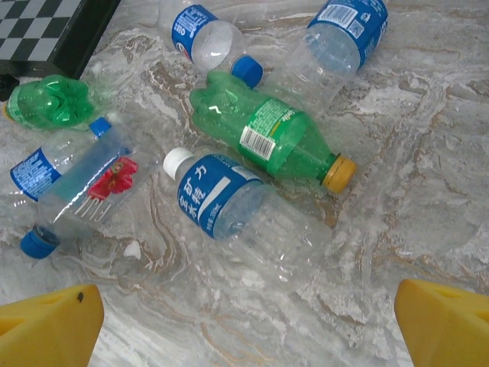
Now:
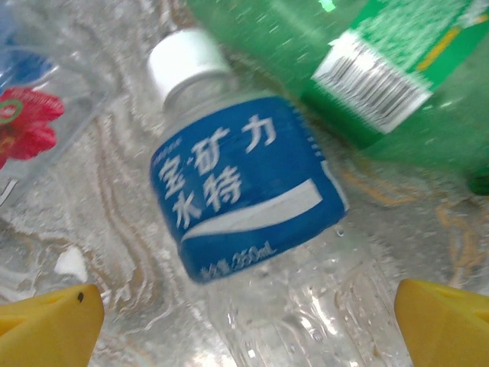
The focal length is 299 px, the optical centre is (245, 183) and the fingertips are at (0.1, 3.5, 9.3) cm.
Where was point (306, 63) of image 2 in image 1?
[236, 138]
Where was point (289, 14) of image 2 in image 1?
[227, 121]
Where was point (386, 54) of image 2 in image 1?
[259, 132]
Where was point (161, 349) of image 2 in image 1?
[178, 290]
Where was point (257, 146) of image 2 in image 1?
[201, 176]
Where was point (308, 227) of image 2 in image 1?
[229, 192]
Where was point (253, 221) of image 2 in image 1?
[209, 200]
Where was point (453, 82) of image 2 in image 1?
[282, 138]
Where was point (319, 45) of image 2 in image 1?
[238, 131]
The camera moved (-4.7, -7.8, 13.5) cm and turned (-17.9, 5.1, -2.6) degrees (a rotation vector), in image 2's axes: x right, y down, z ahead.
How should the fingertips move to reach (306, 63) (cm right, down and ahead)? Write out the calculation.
Same point in image 1: (236, 138)
Lens distortion: small
Corrected for the turn = (236, 138) rotated by (17.9, -5.1, 2.6) degrees = (211, 32)
Disparity in x = 211 - 306 = -95 px
Pixels from centre = 211 - 245 = -34 px
Depth = (focal length * move right - pixels from centre * move ahead) / disparity = (299 * (-4.7) - (-34) * 13.5) / (-95) = (-1405.3 - (-459)) / (-95) = -946.3 / (-95) = 10.0 cm
Right of the camera = (x - centre x) * depth / focal length = (306 - 245) * 10.0 / 299 = 2.0 cm
Down from the camera = (y - centre y) * depth / focal length = (63 - 183) * 10.0 / 299 = -4.0 cm
Offset = (right, down, depth) - fingertips = (2.0, -4.0, 10.0) - (0.1, 3.5, 9.3) = (1.9, -7.5, 0.7) cm
If I closed now, would that point be between the fingertips? no
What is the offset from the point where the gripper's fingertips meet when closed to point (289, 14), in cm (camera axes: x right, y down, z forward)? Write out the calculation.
Same point in image 1: (227, 121)
Lens distortion: small
Corrected for the turn = (227, 121) rotated by (17.9, -5.1, 2.6) degrees = (201, 10)
Disparity in x = 201 - 289 = -88 px
Pixels from centre = 201 - 245 = -44 px
Depth = (focal length * move right - pixels from centre * move ahead) / disparity = (299 * (-4.7) - (-44) * 13.5) / (-88) = (-1405.3 - (-594)) / (-88) = -811.3 / (-88) = 9.2 cm
Right of the camera = (x - centre x) * depth / focal length = (289 - 245) * 9.2 / 299 = 1.4 cm
Down from the camera = (y - centre y) * depth / focal length = (14 - 183) * 9.2 / 299 = -5.2 cm
Offset = (right, down, depth) - fingertips = (1.4, -5.2, 9.2) - (0.1, 3.5, 9.3) = (1.3, -8.7, -0.1) cm
If I closed now, would that point be between the fingertips? no
